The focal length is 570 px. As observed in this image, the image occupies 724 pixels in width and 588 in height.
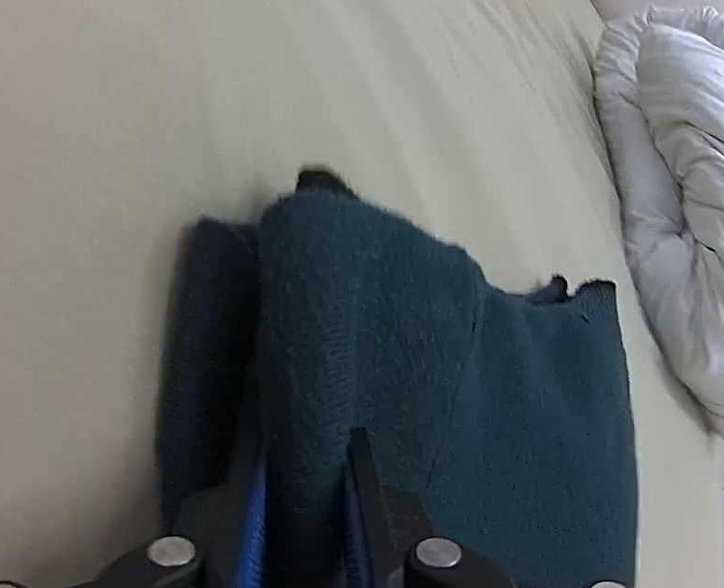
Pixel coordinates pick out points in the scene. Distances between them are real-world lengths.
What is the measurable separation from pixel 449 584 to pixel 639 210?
2.421 feet

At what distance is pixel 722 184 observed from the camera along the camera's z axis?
586mm

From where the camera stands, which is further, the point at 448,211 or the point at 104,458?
the point at 448,211

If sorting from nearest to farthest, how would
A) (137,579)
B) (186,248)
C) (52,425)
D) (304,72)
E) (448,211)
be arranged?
(137,579)
(52,425)
(186,248)
(304,72)
(448,211)

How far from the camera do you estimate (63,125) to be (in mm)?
116

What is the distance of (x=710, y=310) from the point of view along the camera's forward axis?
1.871 feet

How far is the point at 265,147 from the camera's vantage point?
0.172m

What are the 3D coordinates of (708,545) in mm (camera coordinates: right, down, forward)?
(625, 438, 802)

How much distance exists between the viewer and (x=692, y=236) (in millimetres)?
641

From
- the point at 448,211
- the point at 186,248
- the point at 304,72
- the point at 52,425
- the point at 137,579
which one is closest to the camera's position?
the point at 137,579

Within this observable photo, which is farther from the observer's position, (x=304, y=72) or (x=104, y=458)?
(x=304, y=72)

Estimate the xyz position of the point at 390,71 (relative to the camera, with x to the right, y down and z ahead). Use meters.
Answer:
(0.015, -0.106, 0.258)

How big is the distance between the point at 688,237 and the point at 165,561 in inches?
28.74

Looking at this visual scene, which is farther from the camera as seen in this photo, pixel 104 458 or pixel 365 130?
pixel 365 130

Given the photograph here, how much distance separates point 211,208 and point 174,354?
4.3 cm

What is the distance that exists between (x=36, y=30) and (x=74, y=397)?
91 millimetres

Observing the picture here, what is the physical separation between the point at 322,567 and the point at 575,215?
432 millimetres

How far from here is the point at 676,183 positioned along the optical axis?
69.2cm

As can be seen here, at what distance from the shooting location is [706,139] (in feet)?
2.029

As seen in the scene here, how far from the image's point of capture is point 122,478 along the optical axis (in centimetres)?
10.7

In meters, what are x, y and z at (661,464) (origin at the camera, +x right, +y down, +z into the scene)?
(0.333, 0.185, 0.545)

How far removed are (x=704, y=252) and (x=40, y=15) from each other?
69.1 cm

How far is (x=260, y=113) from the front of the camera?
6.83 inches
